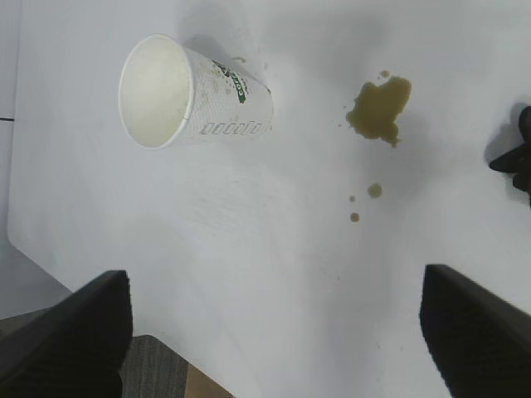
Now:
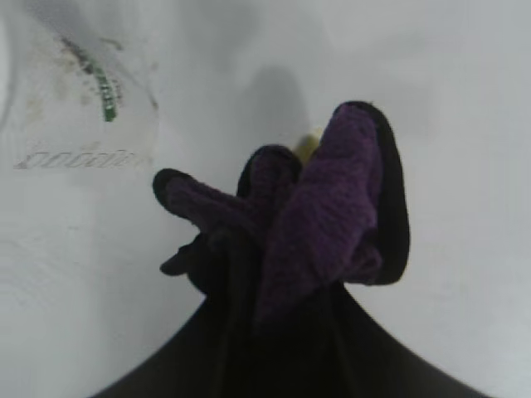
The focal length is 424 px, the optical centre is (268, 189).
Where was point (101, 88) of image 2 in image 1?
[235, 83]
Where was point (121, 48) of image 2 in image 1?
[244, 60]
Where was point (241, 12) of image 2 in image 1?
[313, 16]
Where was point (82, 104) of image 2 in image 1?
[227, 93]
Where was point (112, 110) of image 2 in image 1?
[243, 96]
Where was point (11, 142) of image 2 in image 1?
[197, 115]
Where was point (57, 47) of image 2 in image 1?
[210, 64]
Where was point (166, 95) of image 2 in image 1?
[275, 83]
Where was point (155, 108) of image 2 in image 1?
[269, 92]
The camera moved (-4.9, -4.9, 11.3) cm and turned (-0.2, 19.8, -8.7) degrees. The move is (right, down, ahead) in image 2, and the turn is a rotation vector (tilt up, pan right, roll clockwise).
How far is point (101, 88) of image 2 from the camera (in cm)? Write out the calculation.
Same point in image 1: (235, 83)
Lens distortion: small
Corrected for the turn = (235, 83) rotated by (0.2, -19.8, 8.7) degrees = (96, 56)
Parallax in y = 56 - 88 = -32 px
Pixels from centre = 56 - 189 = -133 px
Depth = (focal length · move down - pixels from centre · move ahead) / parallax = (424 · (-4.9) - (-133) · 11.3) / (-32) = (-2077.6 - (-1502.9)) / (-32) = -574.7 / (-32) = 18.0 cm
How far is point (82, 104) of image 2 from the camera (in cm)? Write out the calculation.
Same point in image 1: (227, 93)
Lens distortion: small
Corrected for the turn = (227, 93) rotated by (0.2, -19.8, 8.7) degrees = (85, 65)
Parallax in y = 65 - 104 = -39 px
Pixels from centre = 65 - 189 = -124 px
Depth = (focal length · move down - pixels from centre · move ahead) / parallax = (424 · (-4.9) - (-124) · 11.3) / (-39) = (-2077.6 - (-1401.2)) / (-39) = -676.4 / (-39) = 17.3 cm
